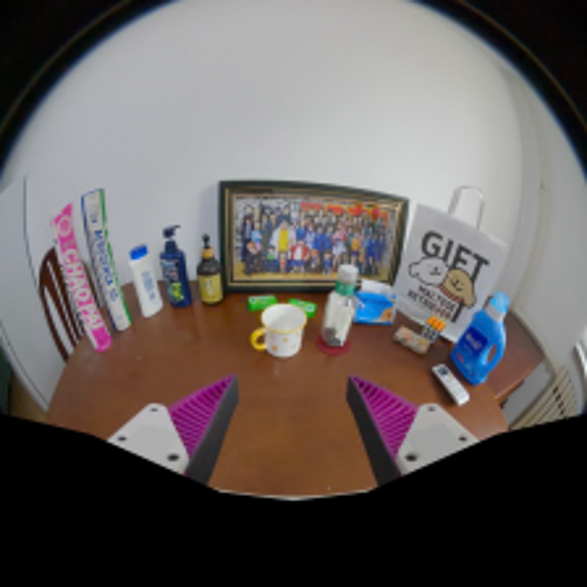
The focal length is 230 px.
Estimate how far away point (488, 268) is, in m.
0.436
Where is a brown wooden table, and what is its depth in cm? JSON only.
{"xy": [263, 420], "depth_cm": 36.9}
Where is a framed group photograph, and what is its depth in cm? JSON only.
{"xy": [313, 231], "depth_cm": 67.5}
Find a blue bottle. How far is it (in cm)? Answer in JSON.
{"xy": [483, 339], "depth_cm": 40.6}
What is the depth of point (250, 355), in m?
0.506
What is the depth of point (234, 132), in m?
0.534
